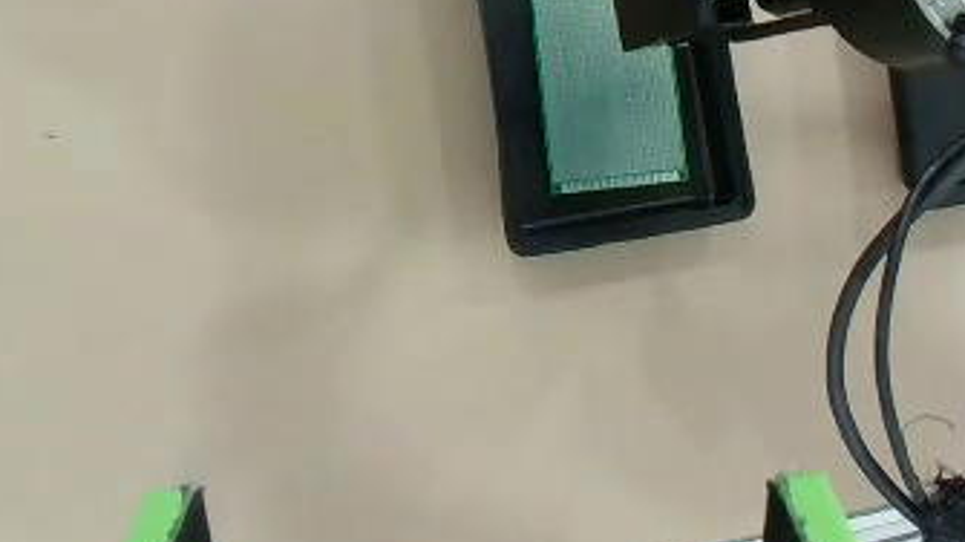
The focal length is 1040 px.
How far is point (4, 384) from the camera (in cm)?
51.9
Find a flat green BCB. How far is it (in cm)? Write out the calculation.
Position in the image: (609, 85)
Opposite edges: (541, 89), (675, 75)
Span in the image = sqrt((675 - 541)^2 + (89 - 75)^2) = 135 px
Real span ≈ 7.8 cm
Distance from the camera = focal length * real span / span in the image = 1040 * 7.8 / 135 = 60.1 cm
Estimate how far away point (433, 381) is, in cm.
55.5
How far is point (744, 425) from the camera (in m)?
0.582
